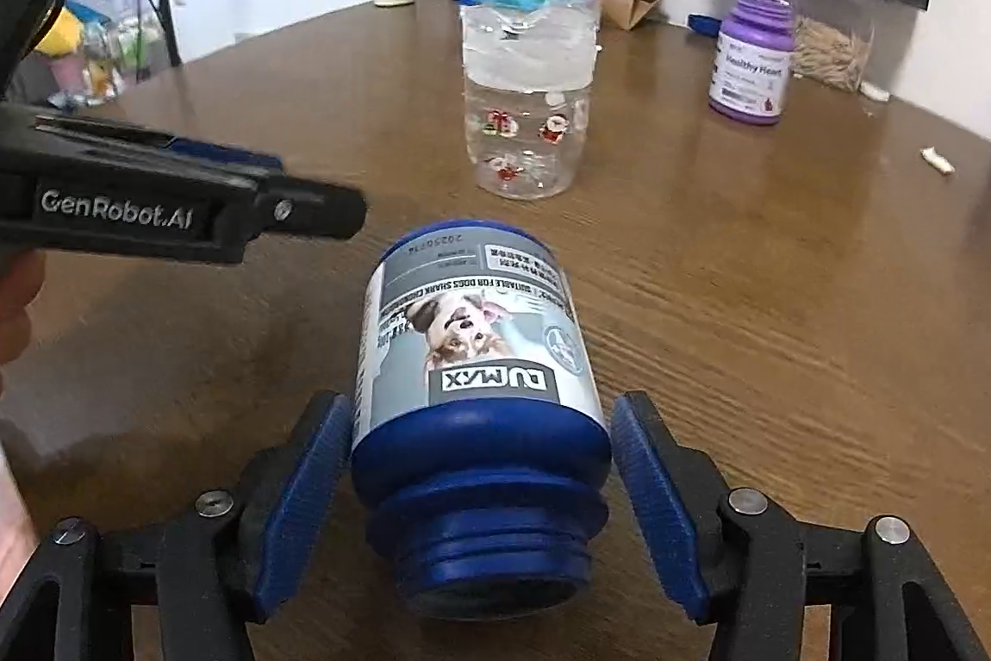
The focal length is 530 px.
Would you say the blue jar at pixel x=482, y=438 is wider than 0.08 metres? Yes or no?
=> no
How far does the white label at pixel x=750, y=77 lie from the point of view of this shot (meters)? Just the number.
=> 0.346
